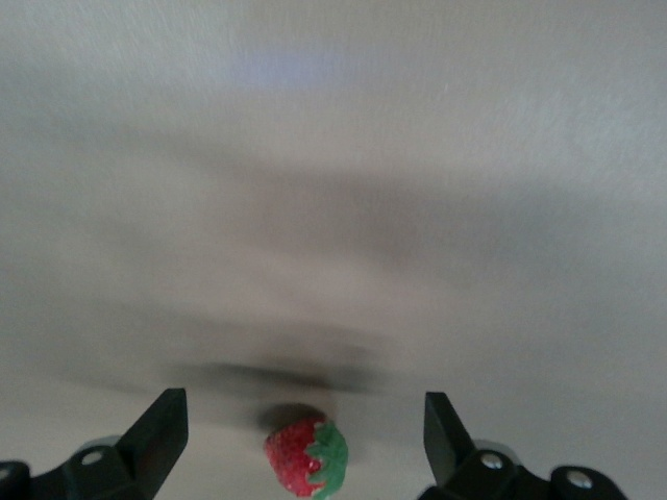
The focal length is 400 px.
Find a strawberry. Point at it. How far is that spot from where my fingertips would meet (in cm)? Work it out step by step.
Where the fingertips would meet: pixel (309, 398), depth ~ 16.4 cm
Strawberry: pixel (306, 452), depth ~ 15.4 cm
Forward = object depth - fingertip depth = 15.4 - 16.4 = -1.0 cm
Right of the fingertips ~ 0.0 cm
Down from the fingertips ~ 1.7 cm
Distance = sqrt(forward**2 + right**2 + down**2) = sqrt((-1.0)**2 + 0.0**2 + 1.7**2) = 2.0 cm
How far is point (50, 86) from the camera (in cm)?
13.1
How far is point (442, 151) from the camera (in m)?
0.141
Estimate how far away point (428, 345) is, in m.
0.166
